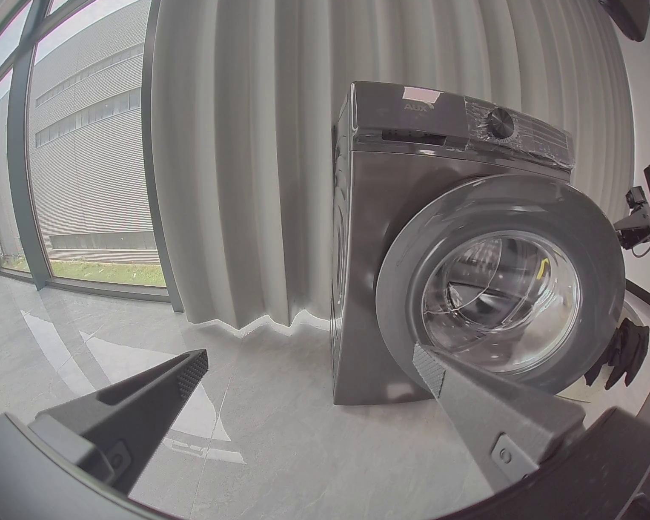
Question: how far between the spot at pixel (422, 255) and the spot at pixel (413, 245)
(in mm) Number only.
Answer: 33

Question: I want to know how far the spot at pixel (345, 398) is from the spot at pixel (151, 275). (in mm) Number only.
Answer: 1303

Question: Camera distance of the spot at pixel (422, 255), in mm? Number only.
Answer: 399

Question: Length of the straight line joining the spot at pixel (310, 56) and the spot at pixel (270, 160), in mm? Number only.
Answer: 399

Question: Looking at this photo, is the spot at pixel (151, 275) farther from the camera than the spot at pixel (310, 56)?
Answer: Yes

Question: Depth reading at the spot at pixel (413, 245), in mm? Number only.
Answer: 385

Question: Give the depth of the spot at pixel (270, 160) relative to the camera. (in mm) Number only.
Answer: 680

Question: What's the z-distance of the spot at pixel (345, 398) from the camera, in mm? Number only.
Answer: 614

